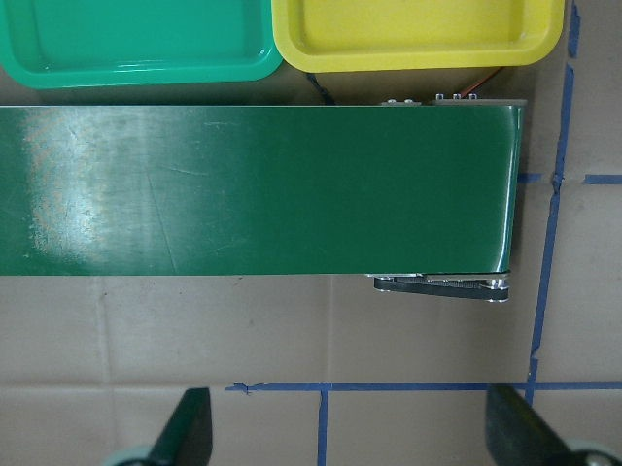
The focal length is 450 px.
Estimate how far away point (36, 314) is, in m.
0.487
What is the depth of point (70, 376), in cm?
50.5
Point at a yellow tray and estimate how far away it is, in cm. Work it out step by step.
Position in the image: (321, 34)
Opposite edges: (275, 35), (559, 35)
Size in the image = 559 − 275 = 284 px
Actual size ≈ 25.6 cm
Depth = focal length × actual size / size in the image = 450 × 25.6 / 284 = 40.6 cm
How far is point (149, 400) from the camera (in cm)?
51.3
